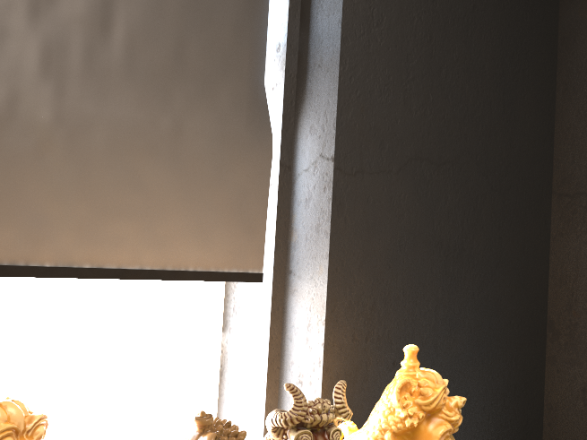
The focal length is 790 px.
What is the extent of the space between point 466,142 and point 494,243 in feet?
1.28

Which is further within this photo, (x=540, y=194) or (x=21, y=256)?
(x=540, y=194)

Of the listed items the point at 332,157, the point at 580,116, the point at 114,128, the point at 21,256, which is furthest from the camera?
the point at 580,116

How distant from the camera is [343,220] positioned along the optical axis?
2.42 meters

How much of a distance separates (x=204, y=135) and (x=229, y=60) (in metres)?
0.26

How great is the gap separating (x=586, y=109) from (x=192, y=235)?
5.25 feet

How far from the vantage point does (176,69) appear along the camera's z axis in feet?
7.63

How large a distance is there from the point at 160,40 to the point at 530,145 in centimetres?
147

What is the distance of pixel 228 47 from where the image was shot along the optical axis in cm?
243

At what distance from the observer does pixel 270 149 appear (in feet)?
8.24

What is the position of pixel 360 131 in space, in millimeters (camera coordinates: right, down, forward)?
(210, -277, 2462)

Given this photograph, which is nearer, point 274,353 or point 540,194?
point 274,353

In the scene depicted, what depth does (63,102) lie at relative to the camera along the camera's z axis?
212cm

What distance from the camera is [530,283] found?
298cm

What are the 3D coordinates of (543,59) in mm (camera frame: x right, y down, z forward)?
(968, -621, 3023)

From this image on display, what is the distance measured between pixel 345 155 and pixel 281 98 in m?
0.31

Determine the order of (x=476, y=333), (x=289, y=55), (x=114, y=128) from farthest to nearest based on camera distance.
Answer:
(x=476, y=333) → (x=289, y=55) → (x=114, y=128)

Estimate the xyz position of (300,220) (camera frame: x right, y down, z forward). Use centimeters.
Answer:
(2, 0, 251)

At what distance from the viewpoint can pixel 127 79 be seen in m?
2.23

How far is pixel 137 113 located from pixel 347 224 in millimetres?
707

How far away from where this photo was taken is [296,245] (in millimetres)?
2522

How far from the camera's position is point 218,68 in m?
2.41
